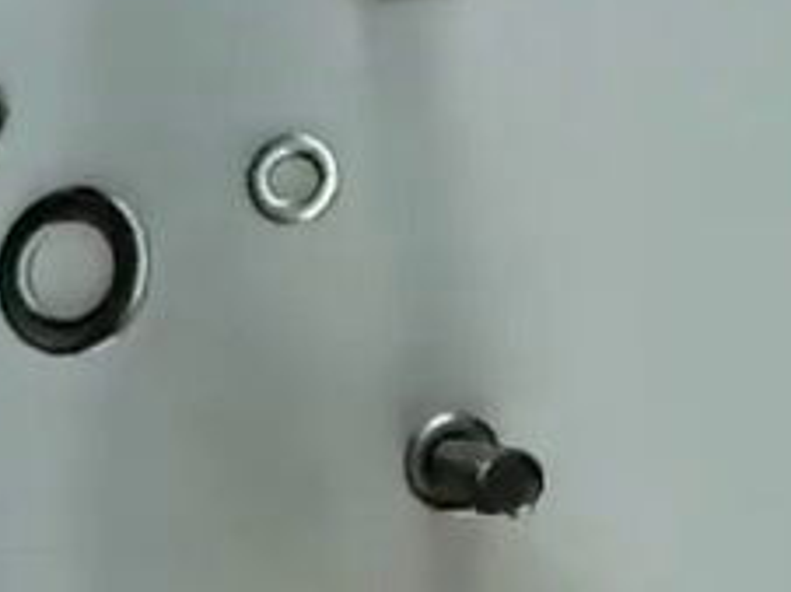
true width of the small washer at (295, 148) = 1.8 centimeters
